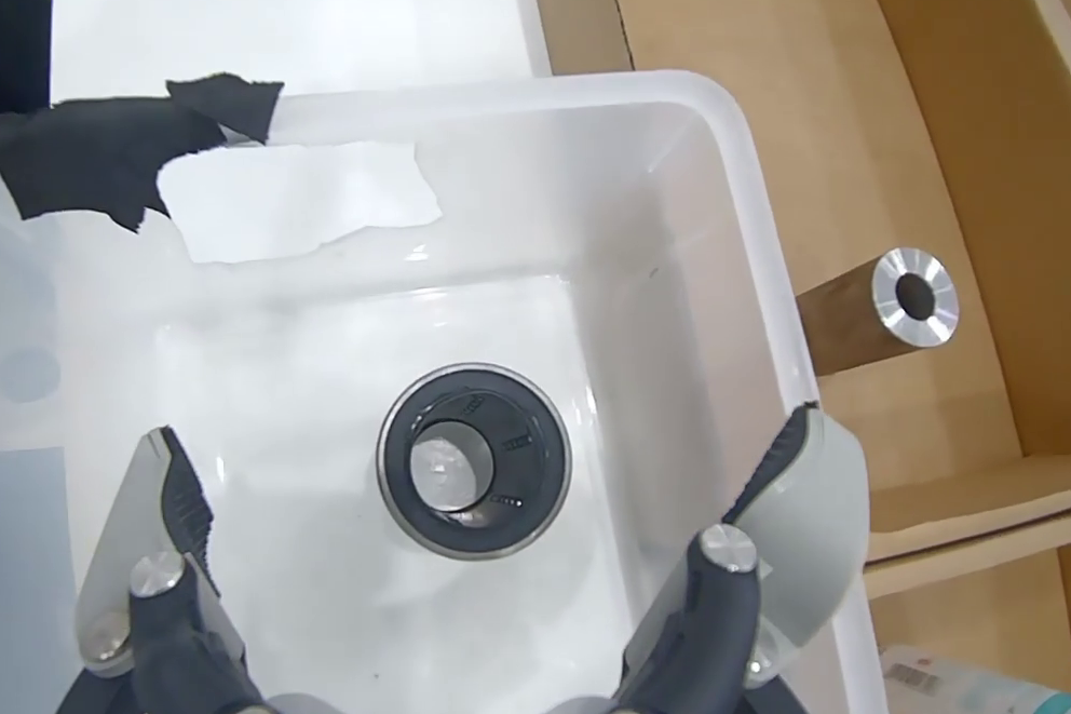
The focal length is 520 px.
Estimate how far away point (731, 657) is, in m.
0.070
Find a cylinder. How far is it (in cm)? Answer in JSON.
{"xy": [897, 302], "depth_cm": 17.4}
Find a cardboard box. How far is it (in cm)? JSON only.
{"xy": [907, 65], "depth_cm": 25.6}
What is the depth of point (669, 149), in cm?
14.1
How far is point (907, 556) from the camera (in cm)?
14.8
